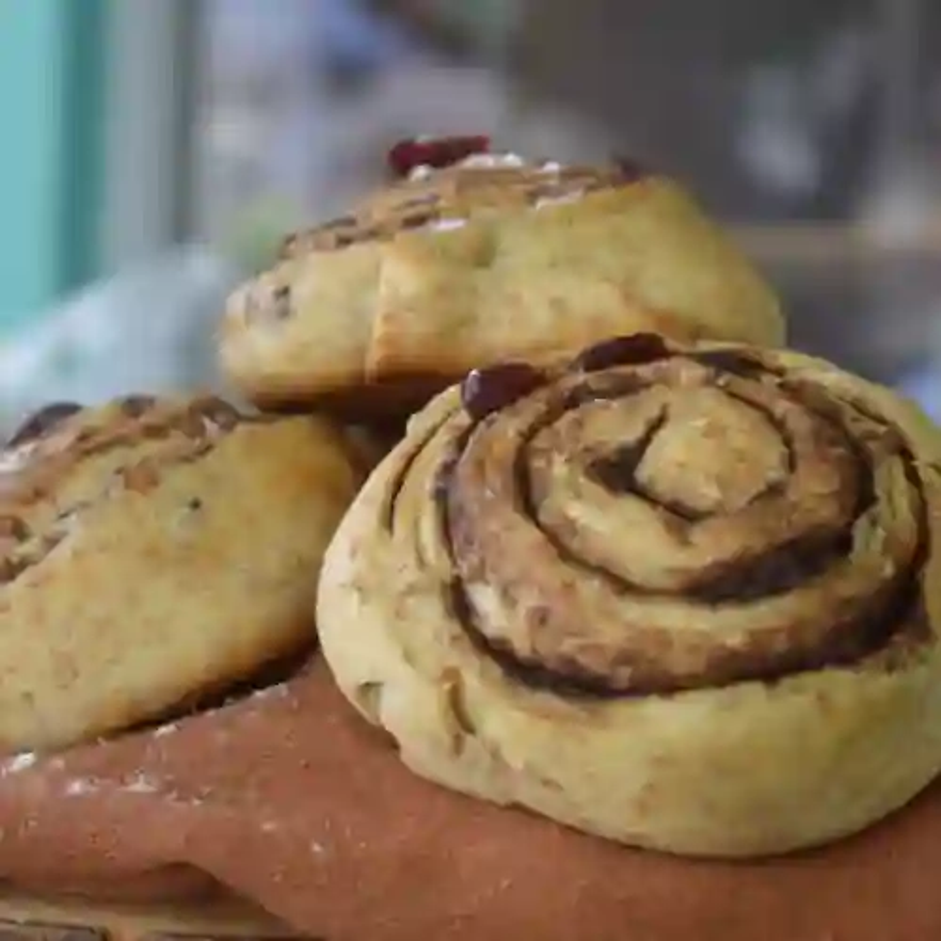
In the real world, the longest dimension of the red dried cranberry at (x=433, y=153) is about 1.6 cm.
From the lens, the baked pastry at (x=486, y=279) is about 40.2 cm away.
